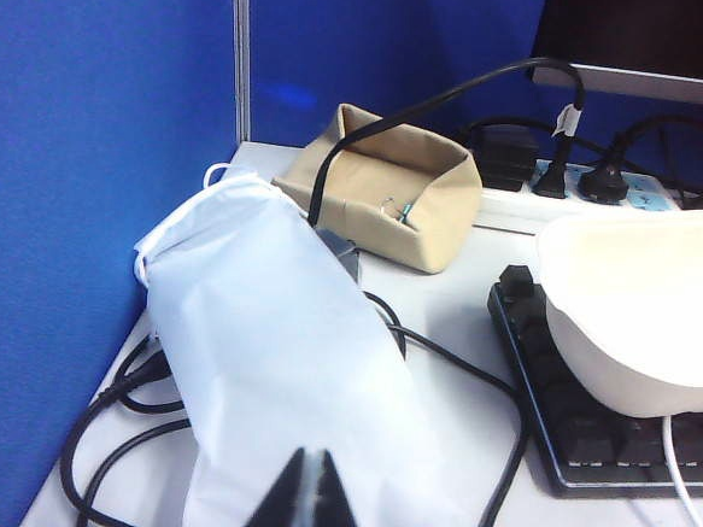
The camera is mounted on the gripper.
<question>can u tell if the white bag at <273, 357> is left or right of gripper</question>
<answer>Left</answer>
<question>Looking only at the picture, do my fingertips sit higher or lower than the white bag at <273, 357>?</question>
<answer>Lower</answer>
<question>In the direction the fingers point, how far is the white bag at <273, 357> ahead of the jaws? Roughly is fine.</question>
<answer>12 cm</answer>
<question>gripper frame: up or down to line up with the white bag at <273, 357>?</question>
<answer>Down</answer>
